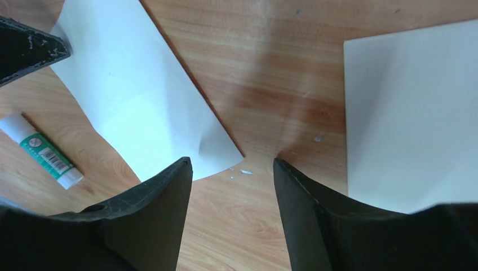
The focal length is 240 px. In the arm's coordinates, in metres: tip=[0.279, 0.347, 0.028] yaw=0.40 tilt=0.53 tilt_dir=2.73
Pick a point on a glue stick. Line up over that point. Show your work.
Glue stick: at (15, 126)
Spot straight below the gripper: (234, 153)
Error right in the picture ~ -0.219 m
Error up in the picture ~ -0.012 m, ignoring height (the point only appears above the landing spot because of the viewpoint)
Picture right, in the arm's axes = (cos(yaw), sin(yaw)) = (cos(0.40), sin(0.40)) = (0.921, 0.389)
Picture up, in the arm's axes = (-sin(yaw), cos(yaw)) = (-0.389, 0.921)
Move = error right * picture right + error up * picture up = -0.219 * (0.921, 0.389) + (-0.012) * (-0.389, 0.921) = (-0.197, -0.096) m
Target = tip + move = (0.279, 0.347) + (-0.197, -0.096) = (0.082, 0.251) m
Distance to move = sqrt((-0.197)**2 + (-0.096)**2) = 0.219 m
Lined up already (within 0.02 m)? 0.219 >= 0.02, so no
